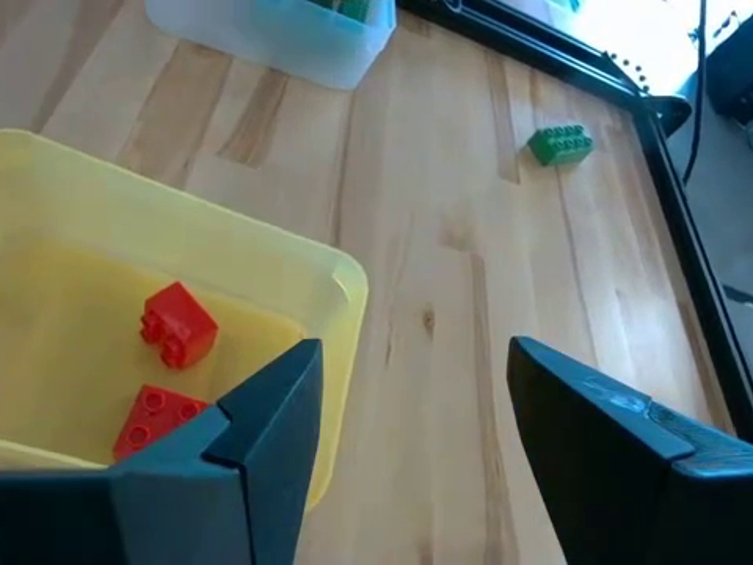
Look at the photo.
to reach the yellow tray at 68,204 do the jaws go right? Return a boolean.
false
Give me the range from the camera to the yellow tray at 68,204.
24.9 cm
